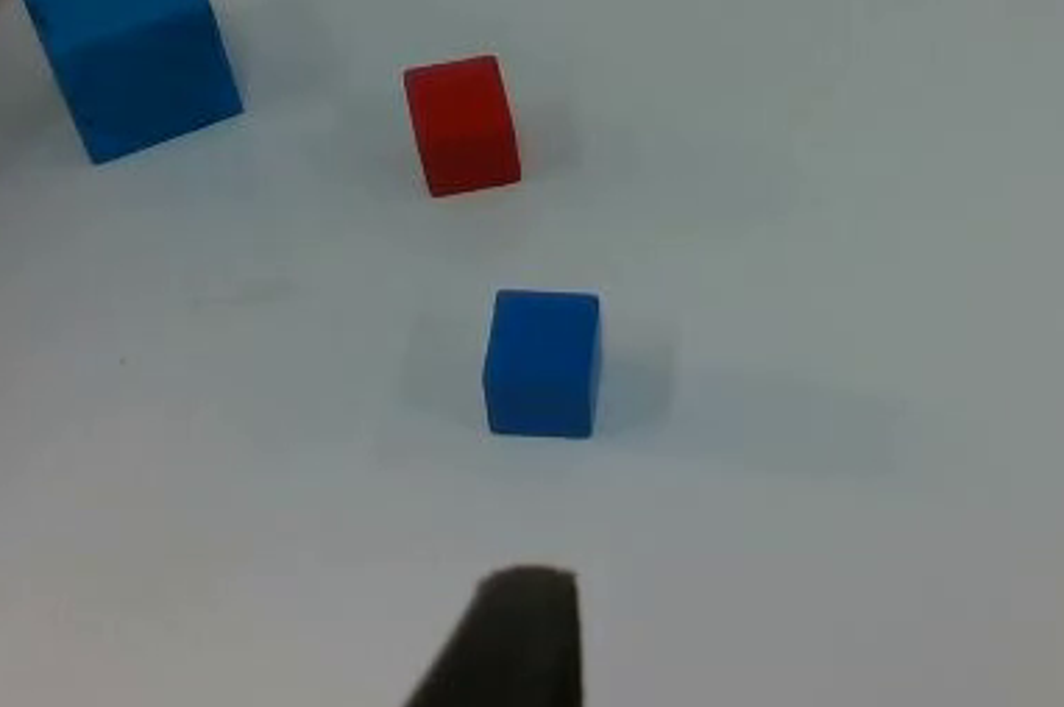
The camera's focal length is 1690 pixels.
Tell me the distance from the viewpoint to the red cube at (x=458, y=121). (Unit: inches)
19.7 inches
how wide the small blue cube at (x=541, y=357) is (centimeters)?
3.1 centimeters
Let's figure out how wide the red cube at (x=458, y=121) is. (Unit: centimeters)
2.9 centimeters
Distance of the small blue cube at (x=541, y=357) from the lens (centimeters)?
44.4 centimeters
